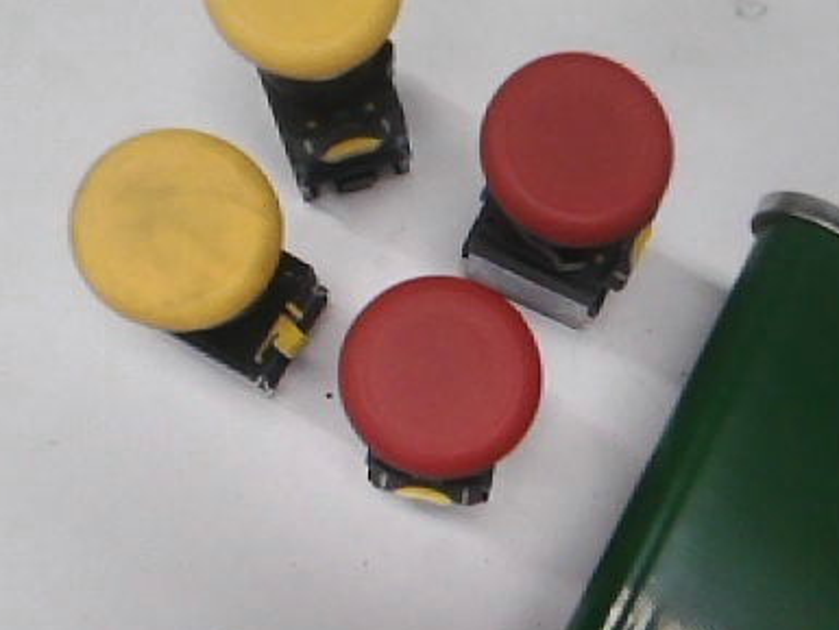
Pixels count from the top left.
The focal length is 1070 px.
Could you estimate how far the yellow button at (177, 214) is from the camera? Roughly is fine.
8 inches.
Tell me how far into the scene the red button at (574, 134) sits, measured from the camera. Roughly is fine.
8 inches.
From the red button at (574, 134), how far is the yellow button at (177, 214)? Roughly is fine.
3 inches.
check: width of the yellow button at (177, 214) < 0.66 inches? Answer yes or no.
No.
